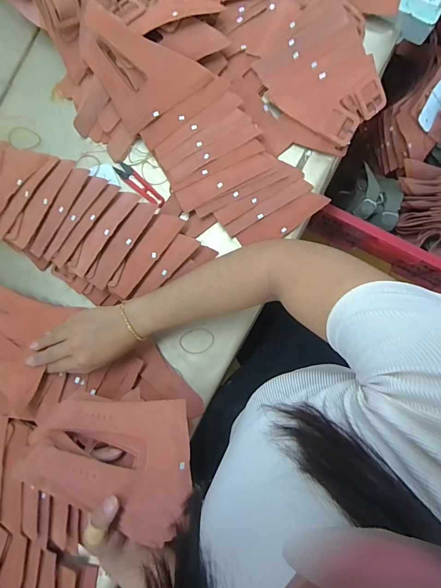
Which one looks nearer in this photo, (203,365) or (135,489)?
(135,489)

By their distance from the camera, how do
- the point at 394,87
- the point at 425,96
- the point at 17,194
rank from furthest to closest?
the point at 394,87 → the point at 425,96 → the point at 17,194

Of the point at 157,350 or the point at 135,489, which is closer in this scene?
the point at 135,489

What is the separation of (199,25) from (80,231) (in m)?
0.35

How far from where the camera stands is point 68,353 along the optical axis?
1.481 ft

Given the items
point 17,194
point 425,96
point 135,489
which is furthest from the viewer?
point 425,96

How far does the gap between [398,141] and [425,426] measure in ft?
2.47

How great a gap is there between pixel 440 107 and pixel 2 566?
1.11m

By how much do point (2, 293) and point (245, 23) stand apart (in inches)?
21.46

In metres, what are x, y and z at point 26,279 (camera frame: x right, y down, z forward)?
(-0.312, -0.023, 0.568)

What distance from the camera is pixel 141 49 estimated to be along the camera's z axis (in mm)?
489

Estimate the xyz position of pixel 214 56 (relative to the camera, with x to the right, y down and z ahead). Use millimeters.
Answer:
(-9, -360, 535)

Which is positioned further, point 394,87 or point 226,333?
point 394,87

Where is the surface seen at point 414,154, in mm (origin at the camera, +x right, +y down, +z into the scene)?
(419, -301, 763)

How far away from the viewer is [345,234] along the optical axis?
2.740 ft

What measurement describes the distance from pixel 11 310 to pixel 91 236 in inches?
6.33

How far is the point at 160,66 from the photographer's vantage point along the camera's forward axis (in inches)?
19.61

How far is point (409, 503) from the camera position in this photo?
0.18 m

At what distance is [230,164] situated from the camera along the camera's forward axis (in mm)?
533

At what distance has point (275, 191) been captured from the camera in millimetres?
546

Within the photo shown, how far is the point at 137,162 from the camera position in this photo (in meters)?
0.56

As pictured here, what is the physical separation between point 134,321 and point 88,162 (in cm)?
28.6

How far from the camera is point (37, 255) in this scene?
0.52 meters
